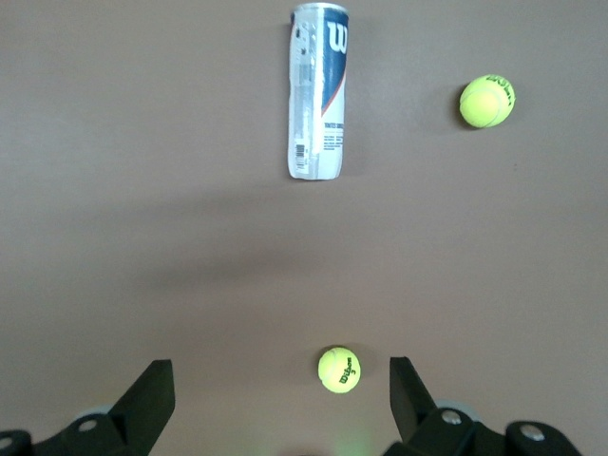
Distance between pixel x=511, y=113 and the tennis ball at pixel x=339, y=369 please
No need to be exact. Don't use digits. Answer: eighteen inches
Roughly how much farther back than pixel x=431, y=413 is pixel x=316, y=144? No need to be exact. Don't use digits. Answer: fourteen inches
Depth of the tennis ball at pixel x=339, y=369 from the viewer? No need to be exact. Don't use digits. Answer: twenty-three inches
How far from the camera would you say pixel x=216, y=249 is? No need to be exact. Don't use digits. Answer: twenty-three inches
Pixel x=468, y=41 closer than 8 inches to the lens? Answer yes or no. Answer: no
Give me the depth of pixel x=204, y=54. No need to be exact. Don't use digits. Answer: twenty inches
